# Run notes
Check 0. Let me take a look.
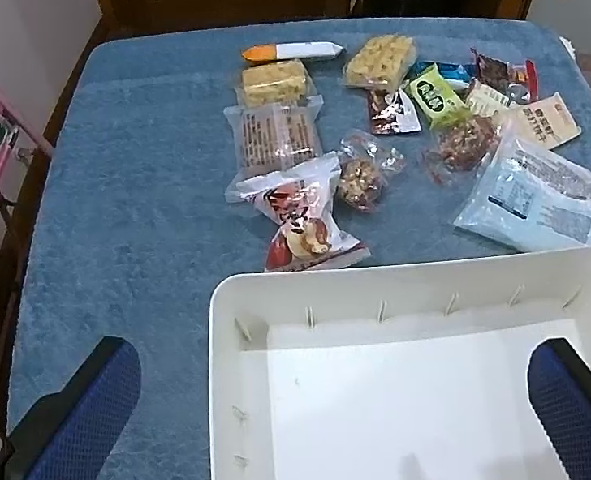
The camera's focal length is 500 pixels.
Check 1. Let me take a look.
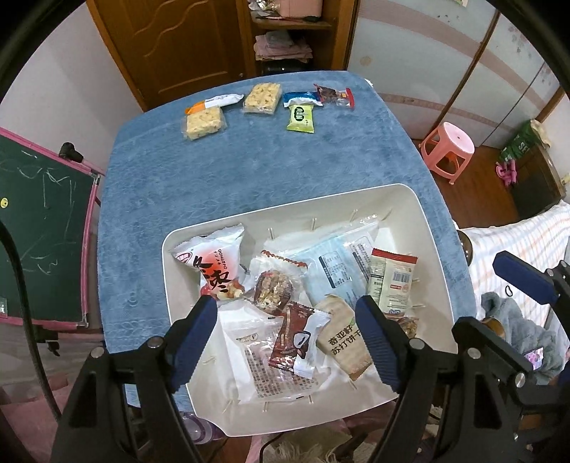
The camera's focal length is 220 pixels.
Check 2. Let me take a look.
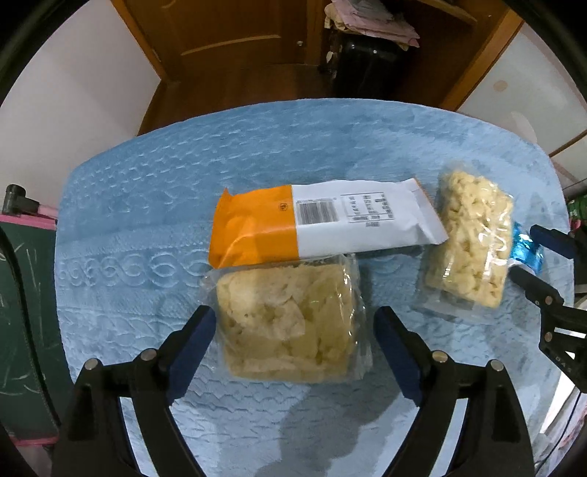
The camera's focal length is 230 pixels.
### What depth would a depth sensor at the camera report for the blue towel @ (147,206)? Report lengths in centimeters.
roughly 13.1 centimetres

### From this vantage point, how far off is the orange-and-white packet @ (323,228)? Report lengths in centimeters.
roughly 9.7 centimetres

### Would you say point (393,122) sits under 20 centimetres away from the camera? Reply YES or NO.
YES

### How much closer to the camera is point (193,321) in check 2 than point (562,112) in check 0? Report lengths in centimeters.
41.9 centimetres

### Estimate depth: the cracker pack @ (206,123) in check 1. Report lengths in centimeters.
roughly 35.4 centimetres

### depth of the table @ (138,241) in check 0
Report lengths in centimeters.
roughly 47.0 centimetres

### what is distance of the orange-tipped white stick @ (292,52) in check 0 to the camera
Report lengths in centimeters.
roughly 55.1 centimetres

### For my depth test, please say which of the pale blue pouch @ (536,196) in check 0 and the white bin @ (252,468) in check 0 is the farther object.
the pale blue pouch

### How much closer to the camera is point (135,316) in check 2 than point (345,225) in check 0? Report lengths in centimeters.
34.6 centimetres

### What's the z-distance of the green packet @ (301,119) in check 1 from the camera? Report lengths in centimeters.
roughly 36.2 centimetres

